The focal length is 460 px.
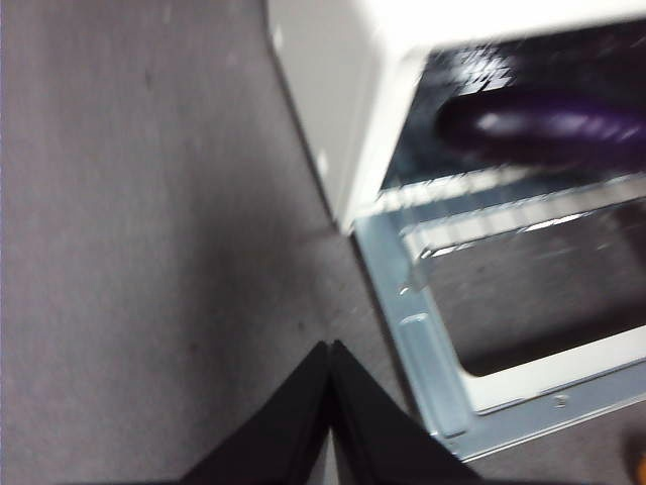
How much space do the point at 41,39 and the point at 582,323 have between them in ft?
1.714

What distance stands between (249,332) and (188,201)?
0.118 meters

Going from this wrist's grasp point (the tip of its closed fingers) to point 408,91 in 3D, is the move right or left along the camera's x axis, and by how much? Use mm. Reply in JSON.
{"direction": "right", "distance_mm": 33}

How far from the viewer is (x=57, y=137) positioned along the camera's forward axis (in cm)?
37.5

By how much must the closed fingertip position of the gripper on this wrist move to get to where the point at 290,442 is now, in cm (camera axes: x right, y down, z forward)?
(-0.8, 0.3, -4.7)

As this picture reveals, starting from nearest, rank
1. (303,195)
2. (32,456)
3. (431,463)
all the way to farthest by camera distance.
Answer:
(431,463)
(32,456)
(303,195)

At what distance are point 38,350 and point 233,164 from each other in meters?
0.193

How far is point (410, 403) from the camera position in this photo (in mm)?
313

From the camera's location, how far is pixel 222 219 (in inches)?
14.12

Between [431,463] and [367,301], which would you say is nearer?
[431,463]

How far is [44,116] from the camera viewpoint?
38.3cm

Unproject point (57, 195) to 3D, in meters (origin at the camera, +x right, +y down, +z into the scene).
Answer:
(-0.210, -0.036, 0.354)

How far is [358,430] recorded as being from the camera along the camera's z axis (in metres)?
0.077

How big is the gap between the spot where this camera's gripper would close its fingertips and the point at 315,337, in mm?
207

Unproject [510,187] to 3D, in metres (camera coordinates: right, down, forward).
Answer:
(0.137, -0.042, 0.351)

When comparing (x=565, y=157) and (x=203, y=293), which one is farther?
(x=203, y=293)

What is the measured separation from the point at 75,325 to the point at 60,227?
78 millimetres

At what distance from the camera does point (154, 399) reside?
30.0 cm

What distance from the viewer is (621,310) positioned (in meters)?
0.358

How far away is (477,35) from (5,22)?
0.453 m

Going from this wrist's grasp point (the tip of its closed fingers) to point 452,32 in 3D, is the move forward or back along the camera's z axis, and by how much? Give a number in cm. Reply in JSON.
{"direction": "forward", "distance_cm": 5.8}

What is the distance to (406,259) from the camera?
31.9cm

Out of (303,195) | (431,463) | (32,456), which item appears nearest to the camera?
(431,463)

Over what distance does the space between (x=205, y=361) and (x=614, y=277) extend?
0.323 m

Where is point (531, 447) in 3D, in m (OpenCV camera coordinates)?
(0.135, 0.138, 0.311)

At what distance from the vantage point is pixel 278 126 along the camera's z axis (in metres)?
0.402

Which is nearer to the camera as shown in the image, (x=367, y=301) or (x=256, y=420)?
(x=256, y=420)
